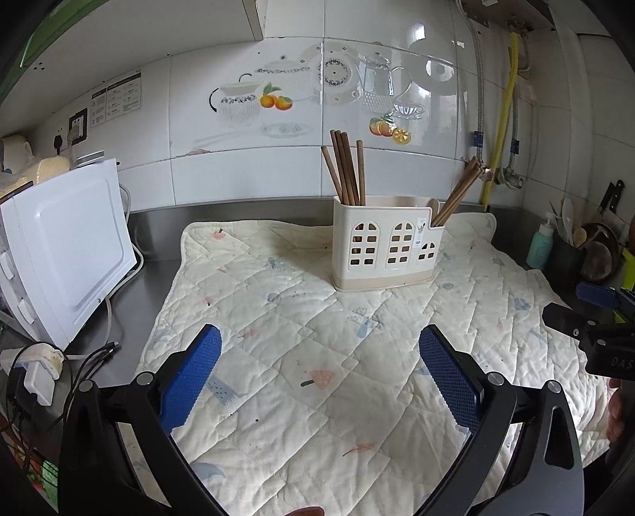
the spot at <484, 361> camera depth	244 mm
measured depth of the spot at <272, 196>	502 mm
the spot at <426, 191> camera depth	537 mm
farther of the spot at <390, 451> and the spot at <314, 407>	the spot at <314, 407>
